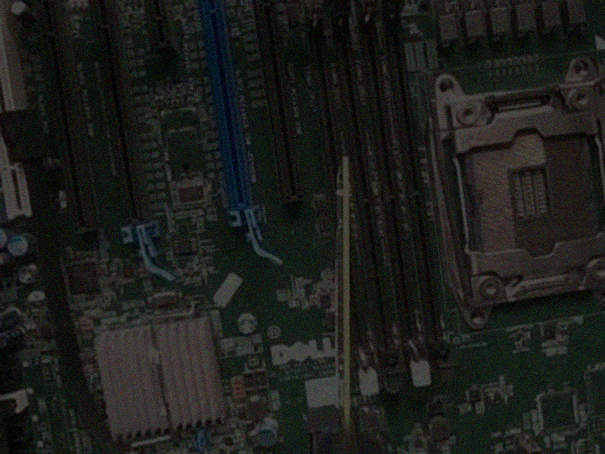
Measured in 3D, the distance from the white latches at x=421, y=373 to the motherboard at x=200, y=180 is 0.113 m.
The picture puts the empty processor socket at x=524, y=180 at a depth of 0.249 m.
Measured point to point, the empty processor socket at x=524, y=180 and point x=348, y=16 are 0.095 m apart.
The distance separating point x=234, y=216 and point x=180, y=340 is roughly 0.053 m.
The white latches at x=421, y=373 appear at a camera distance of 0.236 m.
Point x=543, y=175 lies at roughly 0.249 m from the camera.
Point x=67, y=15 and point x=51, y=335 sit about 0.125 m from each other.
